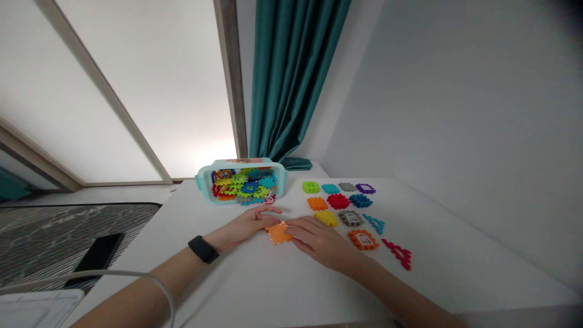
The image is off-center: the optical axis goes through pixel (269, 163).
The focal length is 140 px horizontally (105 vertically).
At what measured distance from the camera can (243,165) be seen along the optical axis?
418 mm

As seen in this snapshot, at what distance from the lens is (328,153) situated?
1.119 meters

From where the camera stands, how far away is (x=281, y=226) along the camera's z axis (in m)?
0.312

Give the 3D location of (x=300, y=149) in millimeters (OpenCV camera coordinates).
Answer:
(267, -159, 1222)

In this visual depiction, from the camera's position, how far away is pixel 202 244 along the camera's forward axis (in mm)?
263

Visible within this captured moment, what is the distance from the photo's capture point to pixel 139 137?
1091mm

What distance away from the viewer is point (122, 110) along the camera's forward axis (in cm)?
93.3

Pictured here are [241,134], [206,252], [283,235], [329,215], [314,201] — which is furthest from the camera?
[241,134]

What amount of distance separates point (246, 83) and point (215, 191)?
82.4 centimetres

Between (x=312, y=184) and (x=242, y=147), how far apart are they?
76.6 cm

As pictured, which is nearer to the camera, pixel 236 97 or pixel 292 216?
pixel 292 216

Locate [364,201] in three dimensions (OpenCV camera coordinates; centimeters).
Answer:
(30.0, 16.2, 45.1)

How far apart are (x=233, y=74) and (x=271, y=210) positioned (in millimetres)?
940

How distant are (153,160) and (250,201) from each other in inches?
51.56

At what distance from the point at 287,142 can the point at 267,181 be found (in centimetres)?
53.9

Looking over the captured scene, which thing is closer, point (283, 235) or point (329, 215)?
point (283, 235)

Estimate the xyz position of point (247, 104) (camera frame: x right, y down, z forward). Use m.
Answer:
(-0.138, -0.502, 0.908)

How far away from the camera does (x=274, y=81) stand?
0.699m

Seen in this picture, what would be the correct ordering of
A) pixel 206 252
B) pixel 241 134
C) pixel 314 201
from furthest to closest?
pixel 241 134
pixel 314 201
pixel 206 252

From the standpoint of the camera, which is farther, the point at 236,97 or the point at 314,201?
the point at 236,97

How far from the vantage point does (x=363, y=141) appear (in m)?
0.888

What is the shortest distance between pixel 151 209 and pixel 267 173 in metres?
0.580

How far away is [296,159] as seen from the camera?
1.255 m
